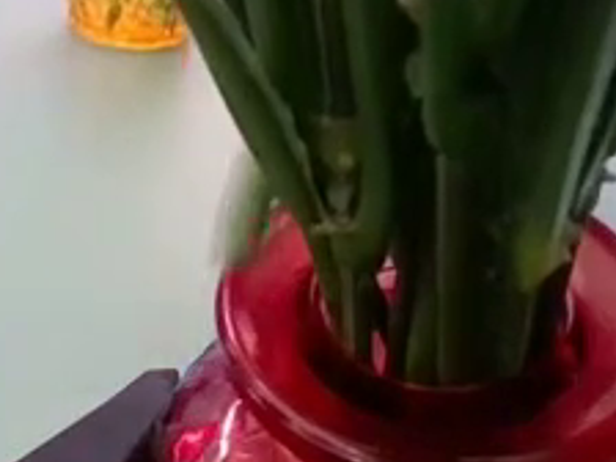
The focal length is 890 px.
Pixel (188, 196) — depth?
a. 18.8 cm
b. 34.6 cm
b.
If you measured from the camera, would pixel (279, 334) or pixel (6, 276) be closer?
a. pixel (6, 276)
b. pixel (279, 334)
b.
Let me know the depth of pixel (26, 402).
a. 24.6 cm
b. 13.8 cm
a.
Based on this photo, what's the distance between pixel (279, 334) and pixel (26, 402)?
a. 60.6 cm
b. 108.9 cm
c. 33.8 cm
d. 18.8 cm
d.
How far is pixel (97, 455) from me, looking through this camera?
a. 17.6 cm
b. 8.2 cm
b.
depth from camera for pixel (323, 78)
a. 3.2 cm
b. 6.5 cm
b.
